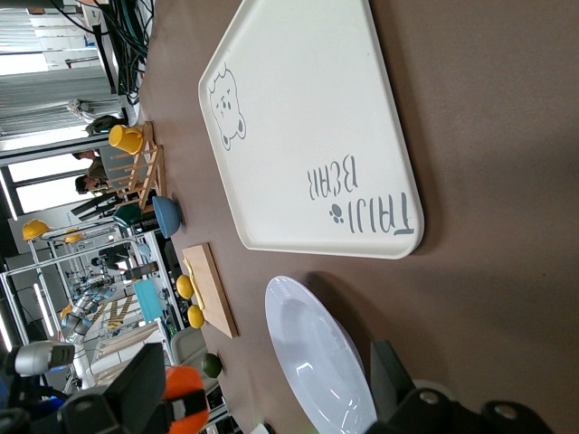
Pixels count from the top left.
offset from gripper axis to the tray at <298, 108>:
right 19 mm; up 144 mm
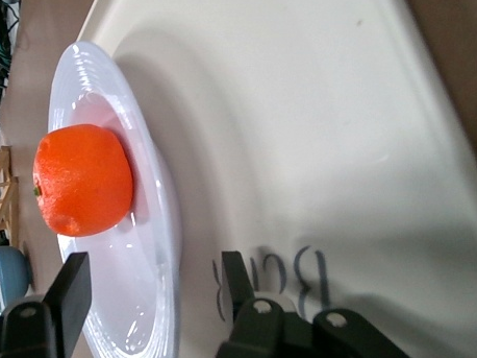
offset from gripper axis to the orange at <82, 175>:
left 47 mm; up 19 mm
